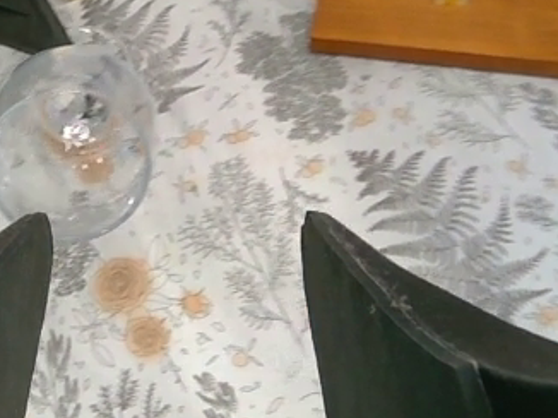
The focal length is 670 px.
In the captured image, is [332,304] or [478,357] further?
[332,304]

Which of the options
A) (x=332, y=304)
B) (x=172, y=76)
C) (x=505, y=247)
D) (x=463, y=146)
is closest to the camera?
(x=332, y=304)

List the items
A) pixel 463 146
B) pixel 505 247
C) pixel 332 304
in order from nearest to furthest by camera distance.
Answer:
pixel 332 304, pixel 505 247, pixel 463 146

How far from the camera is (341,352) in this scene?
0.120 metres

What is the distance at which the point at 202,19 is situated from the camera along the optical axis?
0.572 metres

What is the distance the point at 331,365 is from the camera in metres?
0.128

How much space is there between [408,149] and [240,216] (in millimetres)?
133

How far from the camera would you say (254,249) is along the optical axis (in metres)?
0.476

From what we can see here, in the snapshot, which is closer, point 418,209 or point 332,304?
point 332,304

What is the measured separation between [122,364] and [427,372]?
390 millimetres

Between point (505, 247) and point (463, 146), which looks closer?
point (505, 247)

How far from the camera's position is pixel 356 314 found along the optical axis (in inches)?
4.28

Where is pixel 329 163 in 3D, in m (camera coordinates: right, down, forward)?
(0.036, -0.034, 0.505)

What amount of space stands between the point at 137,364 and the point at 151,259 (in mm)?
73

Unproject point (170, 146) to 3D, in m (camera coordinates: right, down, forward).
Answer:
(-0.084, -0.048, 0.515)

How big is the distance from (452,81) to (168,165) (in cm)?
22.9

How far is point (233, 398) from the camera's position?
432 millimetres

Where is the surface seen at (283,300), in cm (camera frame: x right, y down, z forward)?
(0.1, 6.0, 46.0)

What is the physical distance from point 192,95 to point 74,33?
0.132 m

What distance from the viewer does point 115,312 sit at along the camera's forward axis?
45.7cm

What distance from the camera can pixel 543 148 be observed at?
50.8cm

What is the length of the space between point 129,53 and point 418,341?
1.689ft

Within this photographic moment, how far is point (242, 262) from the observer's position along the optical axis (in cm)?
47.2
